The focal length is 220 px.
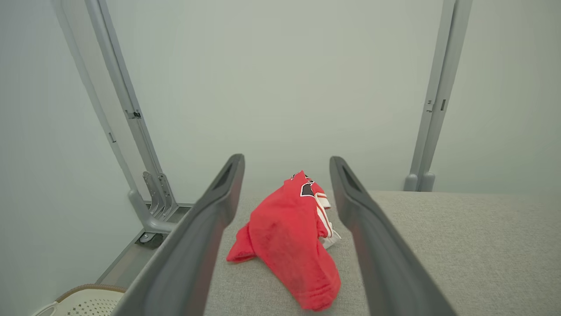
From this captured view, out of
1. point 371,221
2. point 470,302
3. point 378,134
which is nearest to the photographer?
point 371,221

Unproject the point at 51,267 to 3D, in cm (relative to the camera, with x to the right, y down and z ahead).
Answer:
(-54.0, 27.2, 46.7)

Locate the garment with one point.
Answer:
[289,245]

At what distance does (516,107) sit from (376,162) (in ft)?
1.367

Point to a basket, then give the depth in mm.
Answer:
[83, 304], 492 mm

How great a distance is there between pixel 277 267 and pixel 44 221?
1.832ft

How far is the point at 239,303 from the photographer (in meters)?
0.269

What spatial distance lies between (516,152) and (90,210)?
1.277 meters

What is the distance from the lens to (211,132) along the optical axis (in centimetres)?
61.3

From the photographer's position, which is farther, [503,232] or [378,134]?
[378,134]

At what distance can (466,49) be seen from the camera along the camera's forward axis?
505 mm

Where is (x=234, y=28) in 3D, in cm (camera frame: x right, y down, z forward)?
(-10.2, -27.7, 47.5)

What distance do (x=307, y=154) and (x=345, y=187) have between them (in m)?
0.542

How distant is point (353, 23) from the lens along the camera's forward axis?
18.48 inches

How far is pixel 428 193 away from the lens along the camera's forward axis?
425mm

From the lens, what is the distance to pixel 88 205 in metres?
0.557

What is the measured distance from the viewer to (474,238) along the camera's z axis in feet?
1.042

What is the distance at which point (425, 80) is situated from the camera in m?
0.538

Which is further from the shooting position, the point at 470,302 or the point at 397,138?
the point at 397,138
